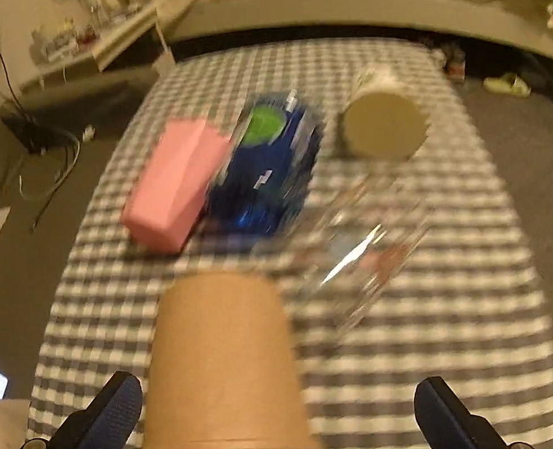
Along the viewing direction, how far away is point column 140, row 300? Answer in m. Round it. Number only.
0.24
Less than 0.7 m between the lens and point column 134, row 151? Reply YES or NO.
YES.
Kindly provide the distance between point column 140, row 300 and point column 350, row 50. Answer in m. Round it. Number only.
0.42
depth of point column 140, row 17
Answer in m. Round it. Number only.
1.03
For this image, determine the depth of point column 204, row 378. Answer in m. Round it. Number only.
0.13
